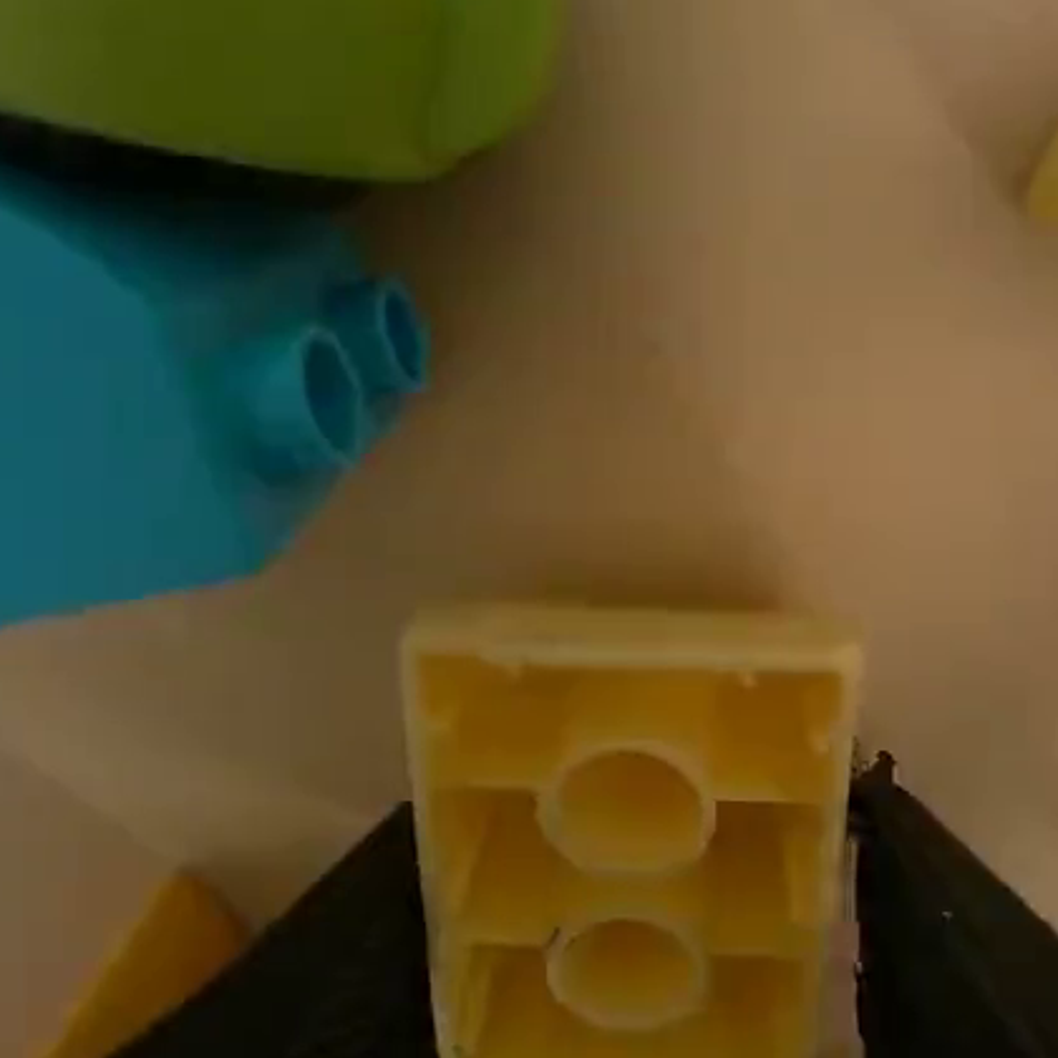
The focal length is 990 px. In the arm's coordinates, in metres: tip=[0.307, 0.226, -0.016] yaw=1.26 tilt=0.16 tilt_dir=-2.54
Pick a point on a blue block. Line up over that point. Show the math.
Blue block: at (49, 391)
Spot straight below the gripper: (653, 845)
Offset right in the picture ≈ -0.029 m
Offset up in the picture ≈ 0.053 m
Picture right, in the arm's axes = (cos(yaw), sin(yaw)) = (cos(1.26), sin(1.26)) = (0.306, 0.952)
Picture up, in the arm's axes = (-sin(yaw), cos(yaw)) = (-0.952, 0.306)
Move = offset right × picture right + offset up × picture up = -0.029 × (0.306, 0.952) + 0.053 × (-0.952, 0.306) = (-0.059, -0.011) m
Goal = tip + move = (0.307, 0.226) + (-0.059, -0.011) = (0.248, 0.215) m
Distance to move = √((-0.059)² + (-0.011)²) = 0.060 m
Already lined up (within 0.02 m)? 0.060 ≥ 0.02, so no
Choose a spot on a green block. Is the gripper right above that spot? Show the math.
Green block: at (200, 1)
Spot straight below the gripper: (653, 845)
Offset right in the picture ≈ -0.020 m
Offset up in the picture ≈ 0.072 m
Picture right, in the arm's axes = (cos(yaw), sin(yaw)) = (cos(1.26), sin(1.26)) = (0.306, 0.952)
Picture up, in the arm's axes = (-sin(yaw), cos(yaw)) = (-0.952, 0.306)
Move = offset right × picture right + offset up × picture up = -0.020 × (0.306, 0.952) + 0.072 × (-0.952, 0.306) = (-0.075, 0.003) m
Goal = tip + move = (0.307, 0.226) + (-0.075, 0.003) = (0.232, 0.229) m
Distance to move = √((-0.075)² + 0.003²) = 0.075 m
Lined up (within 0.02 m)? 0.075 ≥ 0.02, so no
